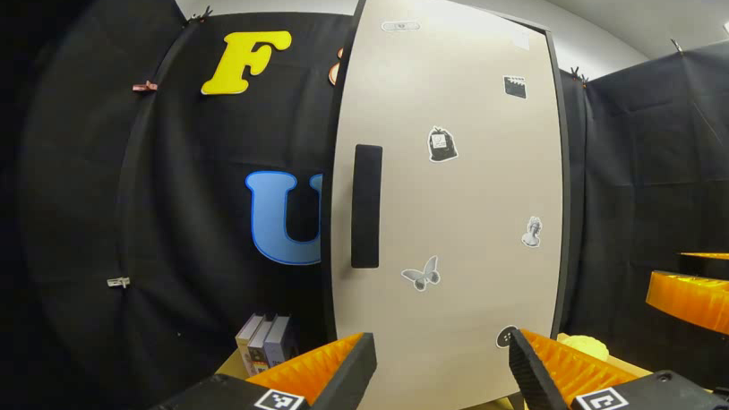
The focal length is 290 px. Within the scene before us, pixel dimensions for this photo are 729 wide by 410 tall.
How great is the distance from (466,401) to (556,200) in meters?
0.430

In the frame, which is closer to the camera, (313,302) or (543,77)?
(543,77)

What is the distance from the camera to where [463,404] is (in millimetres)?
354

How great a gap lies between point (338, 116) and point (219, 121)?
676 mm

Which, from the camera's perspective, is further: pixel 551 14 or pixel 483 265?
pixel 551 14

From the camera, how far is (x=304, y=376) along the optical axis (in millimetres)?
101

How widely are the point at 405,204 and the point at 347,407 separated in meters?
0.289

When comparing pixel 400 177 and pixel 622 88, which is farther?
pixel 622 88

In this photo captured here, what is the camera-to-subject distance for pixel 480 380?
0.362m

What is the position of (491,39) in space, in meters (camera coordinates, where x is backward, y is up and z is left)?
(-0.391, 0.336, -0.201)

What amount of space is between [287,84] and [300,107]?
0.111 meters

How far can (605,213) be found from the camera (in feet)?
2.999

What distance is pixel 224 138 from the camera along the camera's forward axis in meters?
0.825

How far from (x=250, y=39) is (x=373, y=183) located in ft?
3.047

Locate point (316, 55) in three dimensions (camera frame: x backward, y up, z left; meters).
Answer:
(-0.875, 0.583, 0.202)

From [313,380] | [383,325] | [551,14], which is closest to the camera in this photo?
[313,380]

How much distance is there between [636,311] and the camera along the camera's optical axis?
666 mm

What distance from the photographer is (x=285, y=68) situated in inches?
33.75

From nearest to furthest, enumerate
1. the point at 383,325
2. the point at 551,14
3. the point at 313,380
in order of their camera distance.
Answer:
1. the point at 313,380
2. the point at 383,325
3. the point at 551,14

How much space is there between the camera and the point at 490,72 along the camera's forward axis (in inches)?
15.20

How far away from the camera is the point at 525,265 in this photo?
1.262ft

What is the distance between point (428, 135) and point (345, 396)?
347 millimetres

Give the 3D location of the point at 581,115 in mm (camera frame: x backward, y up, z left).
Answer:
(-1045, 515, -1036)
